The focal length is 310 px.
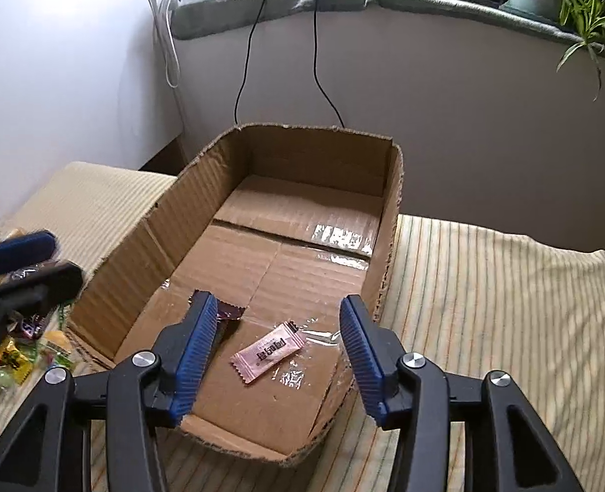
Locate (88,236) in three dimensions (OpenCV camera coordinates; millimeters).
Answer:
(-241, -7, 287)

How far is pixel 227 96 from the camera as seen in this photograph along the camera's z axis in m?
0.572

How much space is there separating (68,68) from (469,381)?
64.0cm

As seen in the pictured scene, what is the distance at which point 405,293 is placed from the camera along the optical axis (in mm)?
224

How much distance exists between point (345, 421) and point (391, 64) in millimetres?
493

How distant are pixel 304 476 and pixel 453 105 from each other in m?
0.532

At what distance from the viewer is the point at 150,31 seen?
0.485m

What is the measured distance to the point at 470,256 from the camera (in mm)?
239

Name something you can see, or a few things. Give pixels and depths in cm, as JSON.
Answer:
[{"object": "pink sachet", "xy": [269, 352], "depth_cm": 18.8}]

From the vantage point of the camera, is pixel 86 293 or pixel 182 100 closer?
pixel 86 293

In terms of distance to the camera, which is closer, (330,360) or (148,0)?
(330,360)

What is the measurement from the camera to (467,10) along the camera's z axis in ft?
1.024

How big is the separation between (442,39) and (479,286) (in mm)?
386

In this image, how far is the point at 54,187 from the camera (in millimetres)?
363

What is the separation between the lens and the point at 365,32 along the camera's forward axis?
401mm

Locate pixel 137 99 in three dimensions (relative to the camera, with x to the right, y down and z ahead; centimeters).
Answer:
(-35.1, -31.1, 53.6)

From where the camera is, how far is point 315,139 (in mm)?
277

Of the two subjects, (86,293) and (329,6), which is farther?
(329,6)
